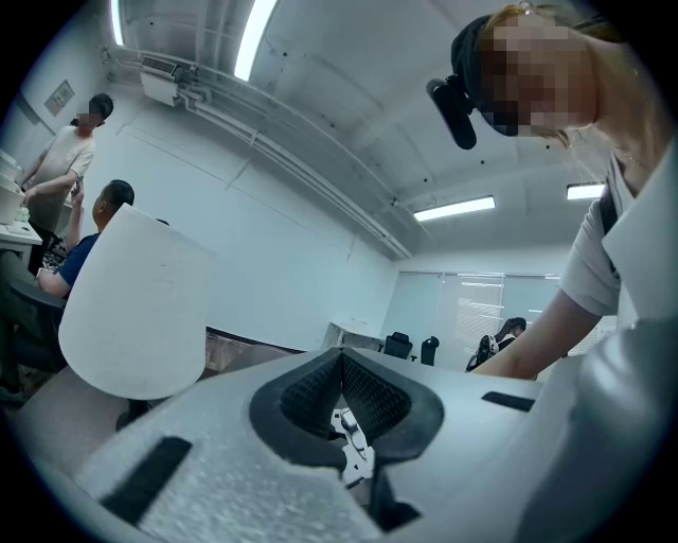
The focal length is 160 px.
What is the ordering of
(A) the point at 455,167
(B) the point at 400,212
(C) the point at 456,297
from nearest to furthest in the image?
(A) the point at 455,167
(C) the point at 456,297
(B) the point at 400,212

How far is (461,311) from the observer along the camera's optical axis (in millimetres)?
2294

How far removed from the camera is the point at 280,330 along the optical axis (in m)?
2.465

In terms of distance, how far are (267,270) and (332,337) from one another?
1.747 meters

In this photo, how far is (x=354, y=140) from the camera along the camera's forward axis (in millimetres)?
2331

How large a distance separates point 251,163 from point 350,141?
1723 mm

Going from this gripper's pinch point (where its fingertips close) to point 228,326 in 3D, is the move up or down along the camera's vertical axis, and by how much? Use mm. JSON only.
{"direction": "down", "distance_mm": 783}

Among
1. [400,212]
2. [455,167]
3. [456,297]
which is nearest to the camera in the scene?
[455,167]

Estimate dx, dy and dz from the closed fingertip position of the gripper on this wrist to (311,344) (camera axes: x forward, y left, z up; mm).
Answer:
(2661, 488, -1317)

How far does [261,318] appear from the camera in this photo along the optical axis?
90.77 inches

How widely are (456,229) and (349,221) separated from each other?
7.597 ft

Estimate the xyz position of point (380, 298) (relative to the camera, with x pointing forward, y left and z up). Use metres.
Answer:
(3.558, -0.981, -0.655)

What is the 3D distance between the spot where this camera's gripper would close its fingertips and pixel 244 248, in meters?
2.502

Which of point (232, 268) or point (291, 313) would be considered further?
point (291, 313)

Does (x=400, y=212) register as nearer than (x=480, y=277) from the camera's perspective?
No

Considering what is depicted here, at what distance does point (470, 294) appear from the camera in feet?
7.449

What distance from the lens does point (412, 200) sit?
2.826 meters

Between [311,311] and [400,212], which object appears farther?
[400,212]

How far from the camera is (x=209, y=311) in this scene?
1.886 m

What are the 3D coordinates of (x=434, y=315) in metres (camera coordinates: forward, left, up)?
(2.635, -1.791, -0.843)

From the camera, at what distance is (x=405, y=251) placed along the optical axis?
10.983ft

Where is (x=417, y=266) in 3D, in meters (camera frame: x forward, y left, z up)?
(3.329, -1.774, 0.073)

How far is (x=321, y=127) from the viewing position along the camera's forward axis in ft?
7.266

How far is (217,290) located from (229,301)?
9.39 inches

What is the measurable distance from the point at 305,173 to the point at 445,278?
3.084 meters

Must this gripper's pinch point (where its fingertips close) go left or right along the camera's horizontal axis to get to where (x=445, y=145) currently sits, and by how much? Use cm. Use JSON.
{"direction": "right", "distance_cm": 163.2}

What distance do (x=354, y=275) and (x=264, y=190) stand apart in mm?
2278
